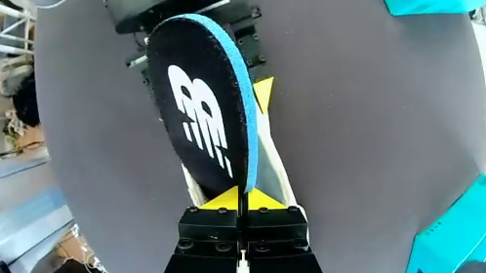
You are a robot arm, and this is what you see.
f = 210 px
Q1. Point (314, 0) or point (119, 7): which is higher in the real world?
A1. point (119, 7)

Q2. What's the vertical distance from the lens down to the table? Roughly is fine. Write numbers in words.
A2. twenty-four centimetres

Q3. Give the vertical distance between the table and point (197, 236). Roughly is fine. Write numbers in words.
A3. seventeen centimetres

